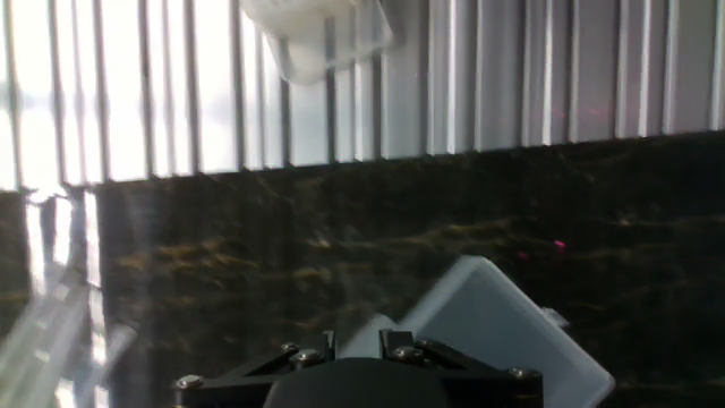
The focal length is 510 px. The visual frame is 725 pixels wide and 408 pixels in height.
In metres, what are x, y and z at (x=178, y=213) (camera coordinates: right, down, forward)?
(-0.165, 0.013, 0.452)

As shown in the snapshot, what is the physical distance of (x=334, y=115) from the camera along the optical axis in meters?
0.440

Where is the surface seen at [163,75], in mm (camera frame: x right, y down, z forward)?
(-174, -107, 443)

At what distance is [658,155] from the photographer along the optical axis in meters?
0.432

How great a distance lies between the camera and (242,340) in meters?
0.461

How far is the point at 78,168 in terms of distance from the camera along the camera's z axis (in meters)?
0.452

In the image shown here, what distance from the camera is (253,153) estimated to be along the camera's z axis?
44.5 cm

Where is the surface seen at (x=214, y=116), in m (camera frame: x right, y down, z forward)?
(-0.131, -0.072, 0.444)

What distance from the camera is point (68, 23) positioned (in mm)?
442

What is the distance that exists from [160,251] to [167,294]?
1.54 inches

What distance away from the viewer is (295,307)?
0.456 metres

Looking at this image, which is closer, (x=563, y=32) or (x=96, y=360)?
(x=563, y=32)

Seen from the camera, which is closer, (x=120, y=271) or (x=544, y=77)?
(x=544, y=77)

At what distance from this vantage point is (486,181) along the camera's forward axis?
0.439 metres

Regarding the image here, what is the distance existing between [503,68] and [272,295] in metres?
0.280

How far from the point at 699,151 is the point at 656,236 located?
7.9cm

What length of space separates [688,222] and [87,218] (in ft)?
1.706

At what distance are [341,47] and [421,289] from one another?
0.723 feet

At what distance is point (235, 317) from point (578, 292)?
30.3 cm

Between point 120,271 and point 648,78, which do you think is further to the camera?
point 120,271

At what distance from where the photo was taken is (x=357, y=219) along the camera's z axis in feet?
1.466
